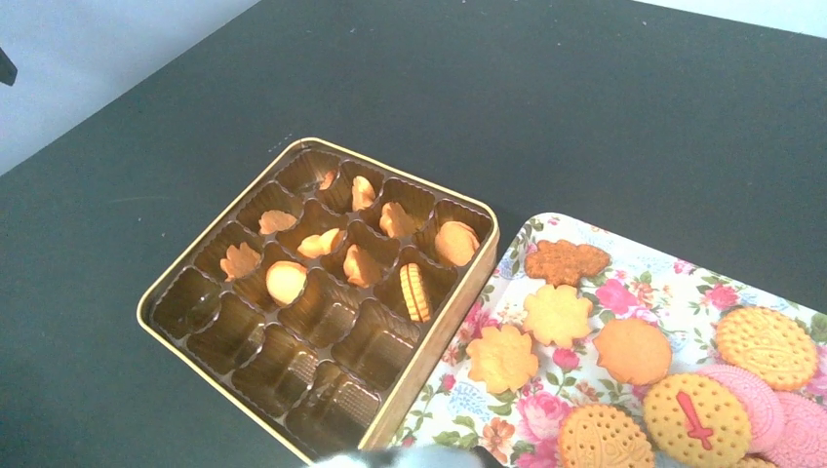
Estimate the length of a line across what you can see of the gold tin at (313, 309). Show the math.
Actual span ≈ 17.9 cm
Edges: (236, 404), (420, 179)
Span in pixels = √((420 - 236)² + (404 - 179)²) = 291 px
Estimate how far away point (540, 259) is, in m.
0.293
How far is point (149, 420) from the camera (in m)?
0.285
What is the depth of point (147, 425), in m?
0.283
